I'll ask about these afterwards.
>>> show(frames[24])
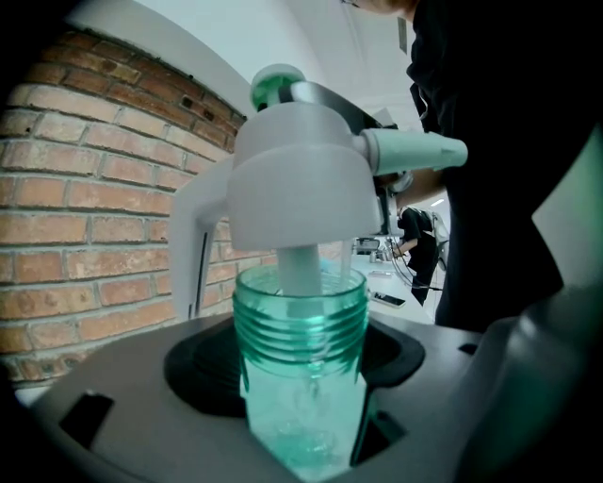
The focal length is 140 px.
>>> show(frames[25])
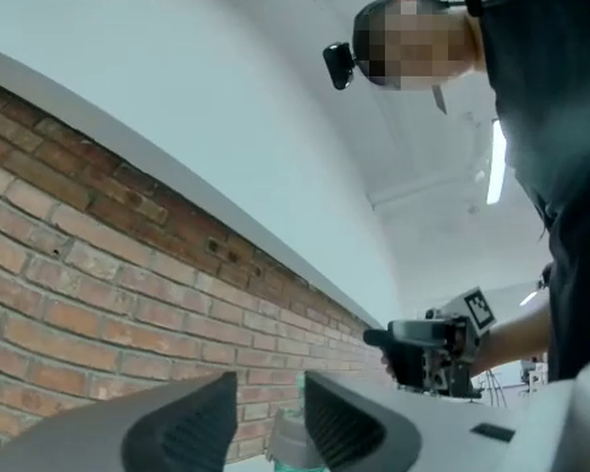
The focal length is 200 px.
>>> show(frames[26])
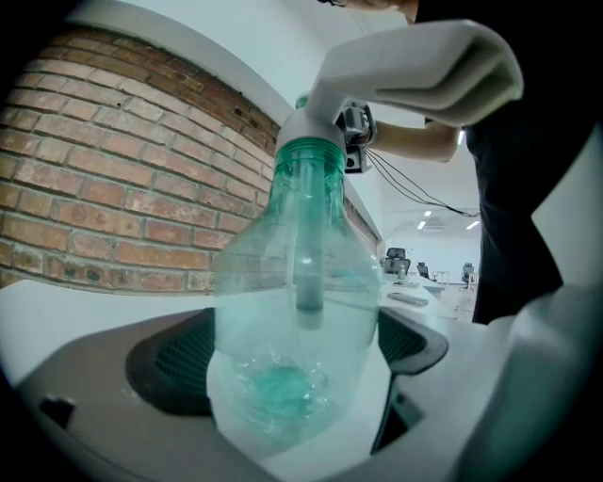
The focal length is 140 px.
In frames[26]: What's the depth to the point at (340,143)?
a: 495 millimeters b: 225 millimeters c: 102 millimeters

c

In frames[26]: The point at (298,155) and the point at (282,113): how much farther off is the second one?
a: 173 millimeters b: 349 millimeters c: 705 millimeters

b

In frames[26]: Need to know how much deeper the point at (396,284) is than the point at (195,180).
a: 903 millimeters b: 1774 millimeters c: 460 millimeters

c

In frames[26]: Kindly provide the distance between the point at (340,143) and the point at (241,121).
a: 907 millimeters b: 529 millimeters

b

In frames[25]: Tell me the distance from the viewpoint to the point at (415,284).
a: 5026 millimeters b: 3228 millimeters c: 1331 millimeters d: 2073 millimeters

b

